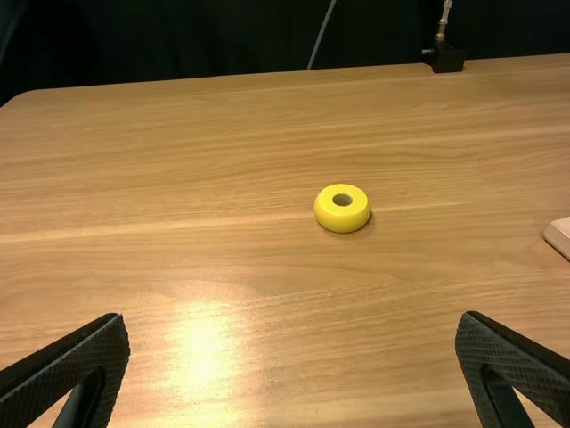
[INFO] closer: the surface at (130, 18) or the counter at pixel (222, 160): The counter at pixel (222, 160).
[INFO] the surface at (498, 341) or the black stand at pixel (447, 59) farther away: The black stand at pixel (447, 59).
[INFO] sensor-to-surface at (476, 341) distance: 7 cm.
